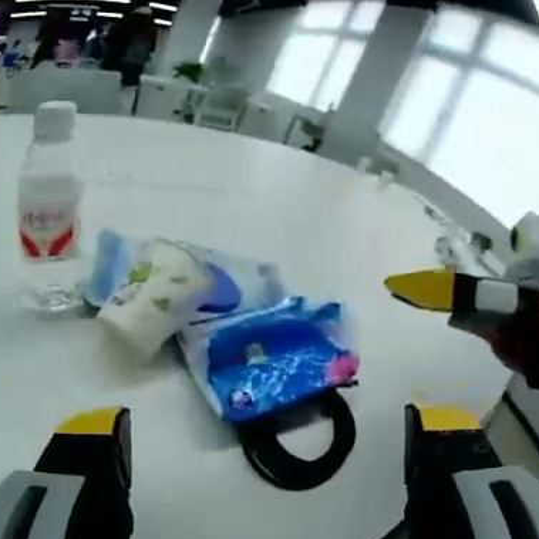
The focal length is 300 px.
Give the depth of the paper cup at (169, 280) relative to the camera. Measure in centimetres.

21.9 centimetres from the camera.

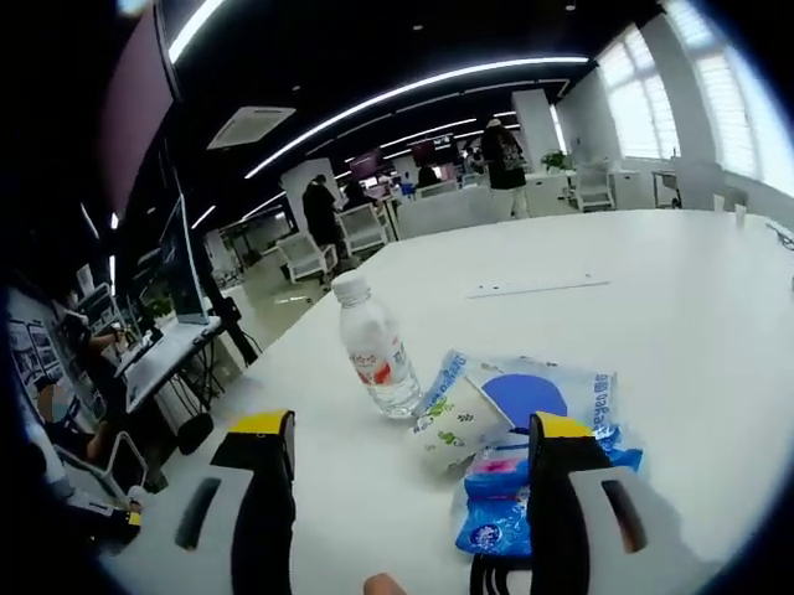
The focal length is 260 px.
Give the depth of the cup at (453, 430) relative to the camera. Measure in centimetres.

18.8 centimetres from the camera.

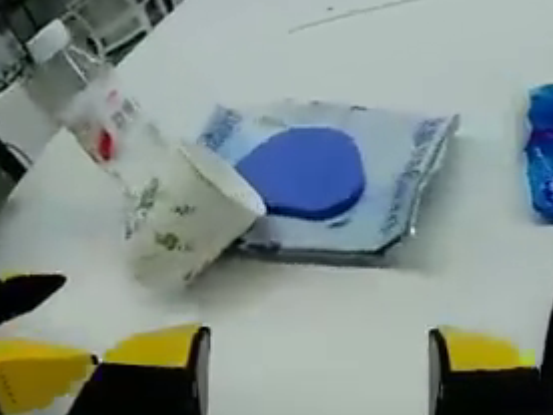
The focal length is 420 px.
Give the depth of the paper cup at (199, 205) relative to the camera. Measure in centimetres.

22.6 centimetres from the camera.

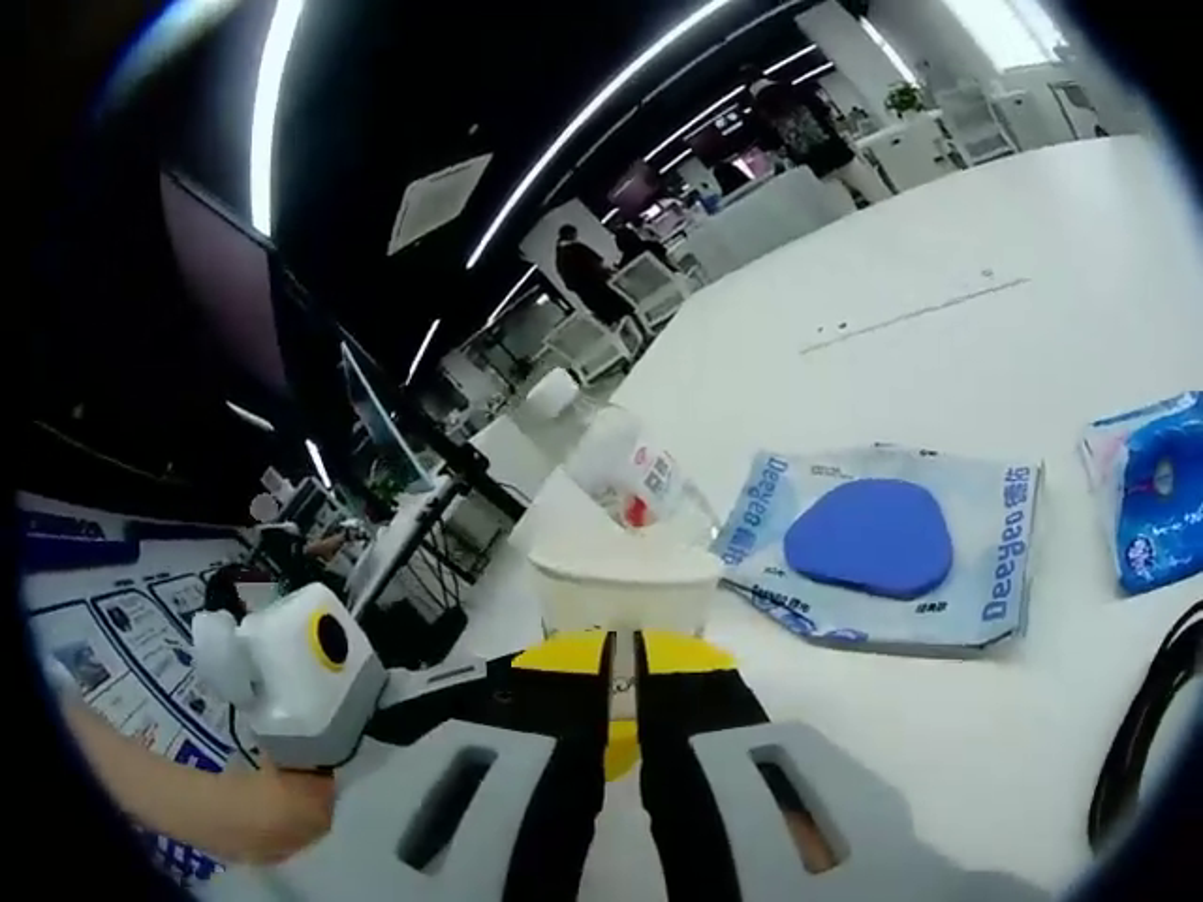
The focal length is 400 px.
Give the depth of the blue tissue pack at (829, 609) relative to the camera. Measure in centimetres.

18.4 centimetres from the camera.

